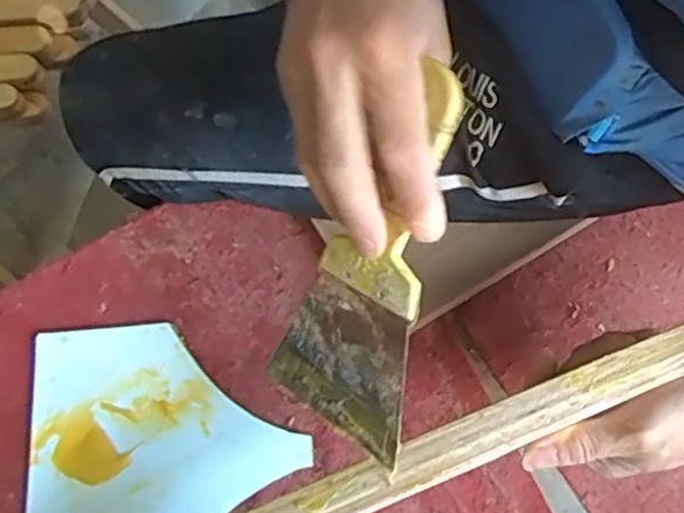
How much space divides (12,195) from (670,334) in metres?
1.367

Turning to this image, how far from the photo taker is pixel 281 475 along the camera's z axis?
478 millimetres

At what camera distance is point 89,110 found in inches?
20.44

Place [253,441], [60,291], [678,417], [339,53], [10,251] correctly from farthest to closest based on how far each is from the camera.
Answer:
[10,251]
[60,291]
[253,441]
[678,417]
[339,53]

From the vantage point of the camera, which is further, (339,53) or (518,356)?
(518,356)

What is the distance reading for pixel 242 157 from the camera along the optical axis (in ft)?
1.513

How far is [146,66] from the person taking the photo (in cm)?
49.6

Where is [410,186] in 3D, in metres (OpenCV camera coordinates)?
(0.031, -0.031, 0.295)

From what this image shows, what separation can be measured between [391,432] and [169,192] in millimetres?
281

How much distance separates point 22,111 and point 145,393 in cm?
59.1

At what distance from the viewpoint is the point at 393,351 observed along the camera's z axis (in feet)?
1.113

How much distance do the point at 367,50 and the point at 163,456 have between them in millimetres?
338

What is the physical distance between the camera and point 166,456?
487mm

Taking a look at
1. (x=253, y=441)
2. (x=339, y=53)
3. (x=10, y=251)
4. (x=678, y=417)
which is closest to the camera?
(x=339, y=53)

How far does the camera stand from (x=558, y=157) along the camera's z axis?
1.200 feet

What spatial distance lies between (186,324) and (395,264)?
0.244 metres

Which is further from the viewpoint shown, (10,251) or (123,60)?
(10,251)

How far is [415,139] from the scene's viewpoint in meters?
0.289

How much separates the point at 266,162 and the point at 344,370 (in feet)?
0.535

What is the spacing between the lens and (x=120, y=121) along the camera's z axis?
0.503 meters

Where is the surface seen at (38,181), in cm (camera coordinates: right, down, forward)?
(-59.8, -14.7, 141.0)

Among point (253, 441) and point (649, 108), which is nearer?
point (649, 108)

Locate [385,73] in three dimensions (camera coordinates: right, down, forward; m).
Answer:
(0.019, -0.077, 0.282)
